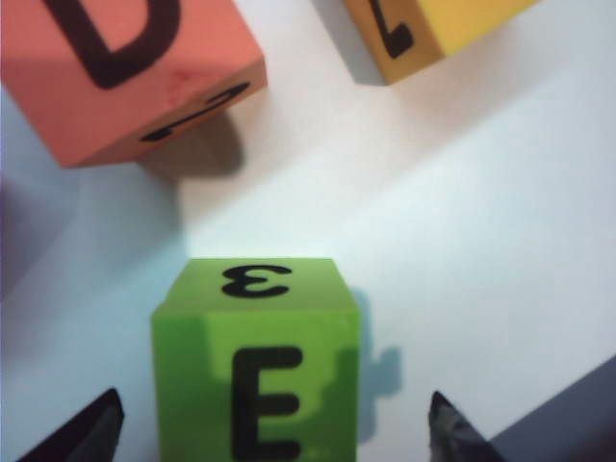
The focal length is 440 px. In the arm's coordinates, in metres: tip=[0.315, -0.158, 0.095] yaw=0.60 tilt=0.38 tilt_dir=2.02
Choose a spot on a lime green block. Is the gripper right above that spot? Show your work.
Lime green block: pixel (255, 336)
Where the gripper would land: (275, 381)
Offset right in the image ≈ -0.004 m
Offset up in the image ≈ 0.011 m
Image right, in the arm's axes = (cos(yaw), sin(yaw)) = (cos(0.60), sin(0.60)) = (0.825, 0.565)
Image up, in the arm's axes = (-sin(yaw), cos(yaw)) = (-0.565, 0.825)
Move = offset right × image right + offset up × image up = -0.004 × (0.825, 0.565) + 0.011 × (-0.565, 0.825) = (-0.010, 0.007) m
Target = tip + move = (0.315, -0.158) + (-0.010, 0.007) = (0.305, -0.151) m
Length of the move = √((-0.010)² + 0.007²) = 0.012 m
Lined up (within 0.02 m)? 0.012 < 0.02, so yes
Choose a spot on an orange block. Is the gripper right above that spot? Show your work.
Orange block: pixel (110, 77)
Where the gripper would land: (275, 381)
Offset right in the image ≈ -0.034 m
Offset up in the image ≈ 0.068 m
Image right, in the arm's axes = (cos(yaw), sin(yaw)) = (cos(0.60), sin(0.60)) = (0.825, 0.565)
Image up, in the arm's axes = (-sin(yaw), cos(yaw)) = (-0.565, 0.825)
Move = offset right × image right + offset up × image up = -0.034 × (0.825, 0.565) + 0.068 × (-0.565, 0.825) = (-0.066, 0.037) m
Target = tip + move = (0.315, -0.158) + (-0.066, 0.037) = (0.249, -0.121) m
Length of the move = √((-0.066)² + 0.037²) = 0.076 m
Lined up (within 0.02 m)? 0.076 ≥ 0.02, so no
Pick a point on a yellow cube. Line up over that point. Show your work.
Yellow cube: pixel (409, 34)
Where the gripper would land: (275, 381)
Offset right in the image ≈ 0.032 m
Offset up in the image ≈ 0.085 m
Image right, in the arm's axes = (cos(yaw), sin(yaw)) = (cos(0.60), sin(0.60)) = (0.825, 0.565)
Image up, in the arm's axes = (-sin(yaw), cos(yaw)) = (-0.565, 0.825)
Move = offset right × image right + offset up × image up = 0.032 × (0.825, 0.565) + 0.085 × (-0.565, 0.825) = (-0.022, 0.088) m
Target = tip + move = (0.315, -0.158) + (-0.022, 0.088) = (0.293, -0.070) m
Length of the move = √((-0.022)² + 0.088²) = 0.091 m
Already lined up (within 0.02 m)? 0.091 ≥ 0.02, so no
